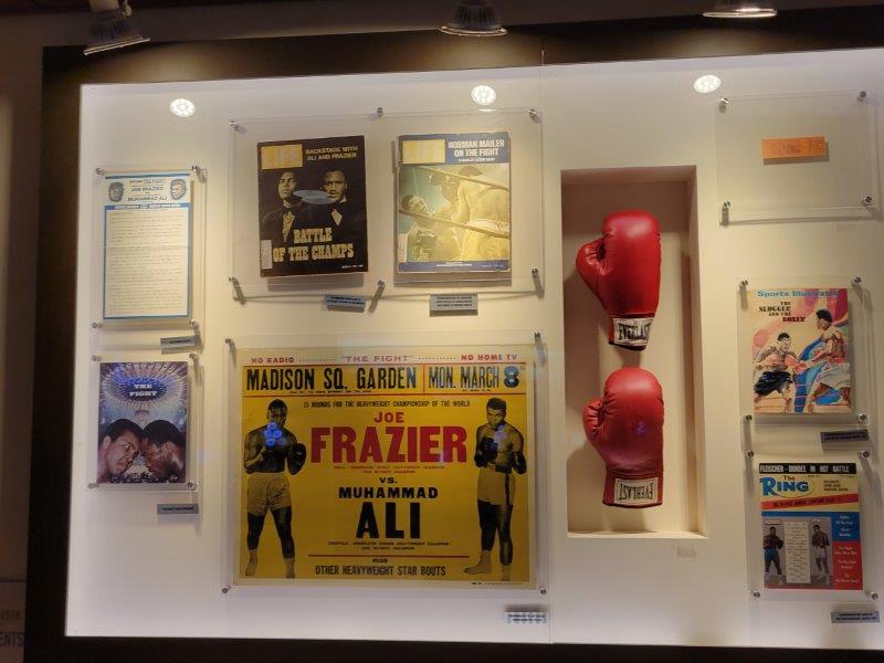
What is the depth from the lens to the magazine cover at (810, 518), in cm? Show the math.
Opposite edges: (810, 462), (810, 589)
True size across the line of sight ~ 34.4 cm
Size in the image = 589 - 462 = 127 px
Focal length ~ 690 px
Depth = focal length * true size / size in the image = 690 * 34.4 / 127 = 186.9 cm
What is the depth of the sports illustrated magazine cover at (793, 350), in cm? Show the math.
Opposite edges: (798, 287), (799, 414)
True size across the line of sight ~ 34.9 cm
Size in the image = sqrt((799 - 798)**2 + (414 - 287)**2) = 127 px
Depth = focal length * true size / size in the image = 690 * 34.9 / 127 = 189.6 cm
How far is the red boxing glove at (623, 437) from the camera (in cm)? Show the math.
Opposite edges: (623, 367), (623, 508)
True size across the line of sight ~ 39.1 cm
Size in the image = 508 - 367 = 141 px
Depth = focal length * true size / size in the image = 690 * 39.1 / 141 = 191.3 cm
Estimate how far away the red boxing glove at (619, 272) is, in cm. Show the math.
Opposite edges: (623, 210), (623, 348)
True size across the line of sight ~ 39.0 cm
Size in the image = 348 - 210 = 138 px
Depth = focal length * true size / size in the image = 690 * 39.0 / 138 = 195.0 cm
